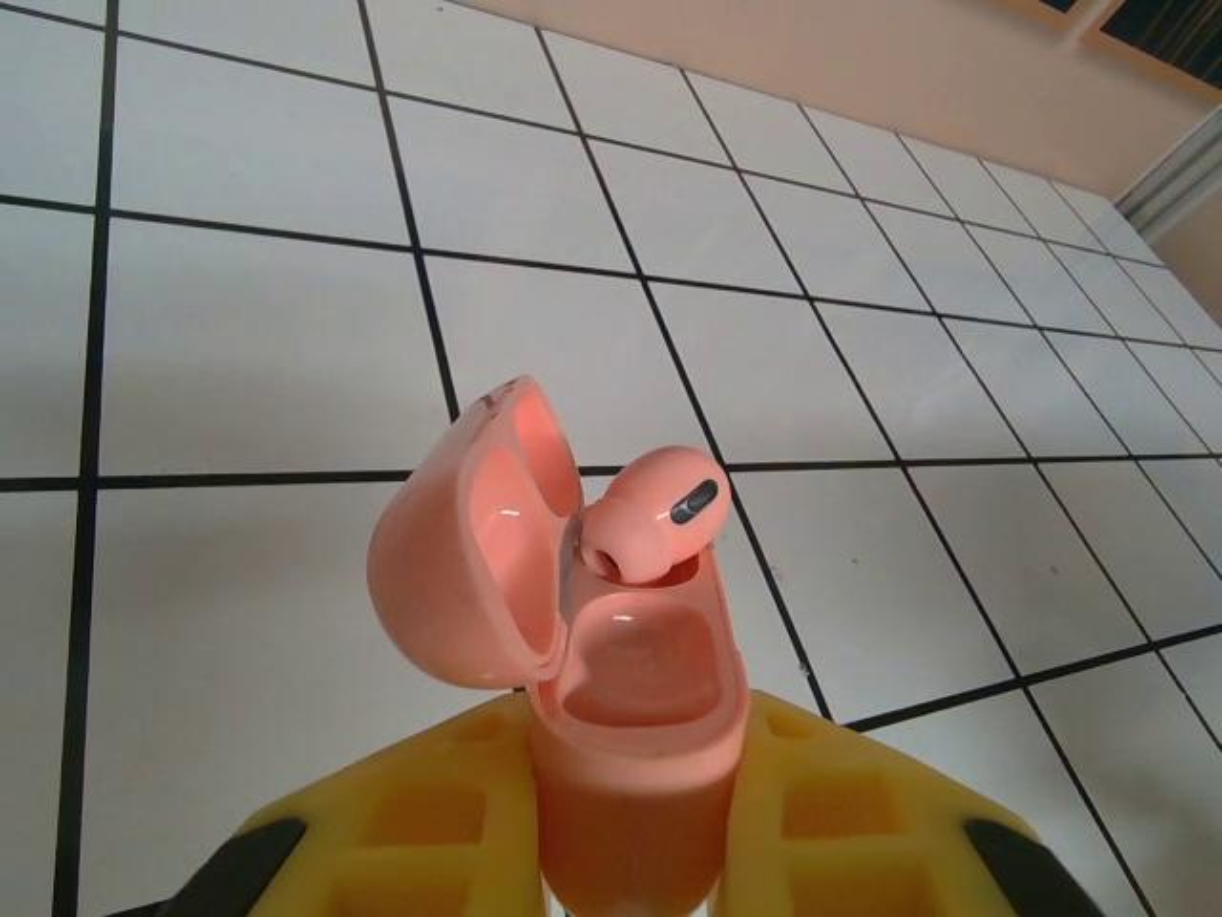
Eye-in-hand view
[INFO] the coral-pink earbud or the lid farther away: the coral-pink earbud
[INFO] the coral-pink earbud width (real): 0.014 m
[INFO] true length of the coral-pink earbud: 0.021 m
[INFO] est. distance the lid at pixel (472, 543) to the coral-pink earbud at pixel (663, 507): 0.038 m
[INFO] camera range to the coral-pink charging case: 0.063 m
